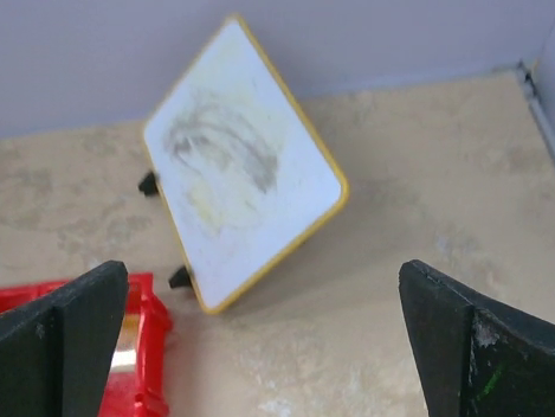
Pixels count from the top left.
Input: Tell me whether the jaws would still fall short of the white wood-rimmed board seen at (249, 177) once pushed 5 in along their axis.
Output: yep
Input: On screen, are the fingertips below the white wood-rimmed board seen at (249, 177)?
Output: Yep.
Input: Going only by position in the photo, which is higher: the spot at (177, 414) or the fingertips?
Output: In the photo, the fingertips appear higher than the spot at (177, 414).
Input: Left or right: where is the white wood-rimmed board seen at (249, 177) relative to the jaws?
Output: The lateral correction needed for the white wood-rimmed board seen at (249, 177) is to the left.
